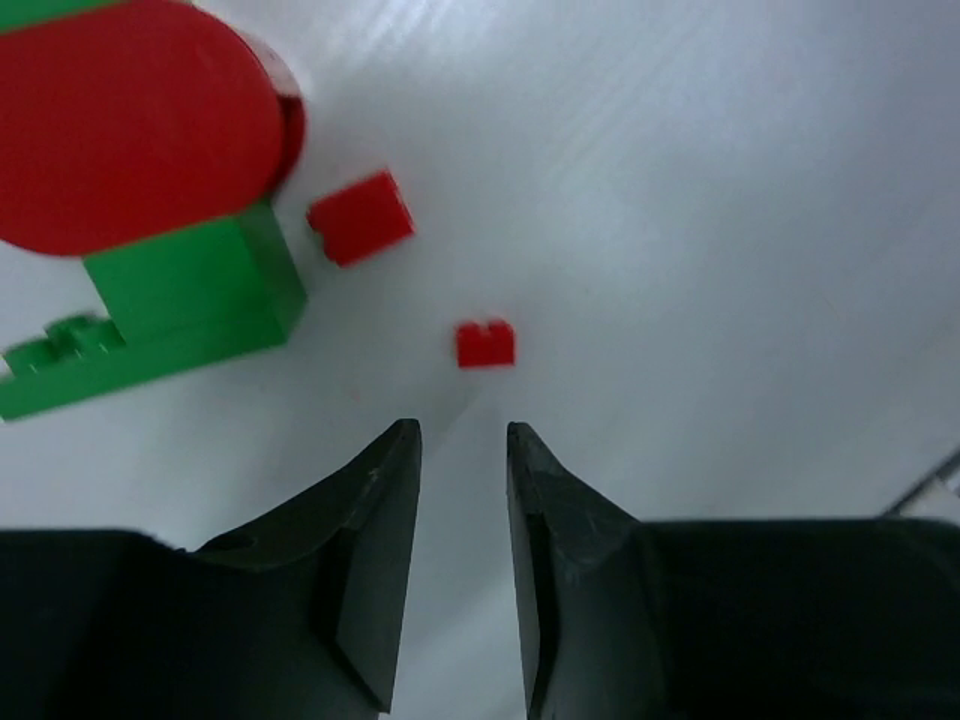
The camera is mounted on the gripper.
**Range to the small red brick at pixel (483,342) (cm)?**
15.5 cm

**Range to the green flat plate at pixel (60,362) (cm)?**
11.9 cm

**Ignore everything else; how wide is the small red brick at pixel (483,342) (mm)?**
16 mm

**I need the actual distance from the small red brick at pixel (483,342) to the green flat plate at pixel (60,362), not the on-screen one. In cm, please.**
9.4 cm

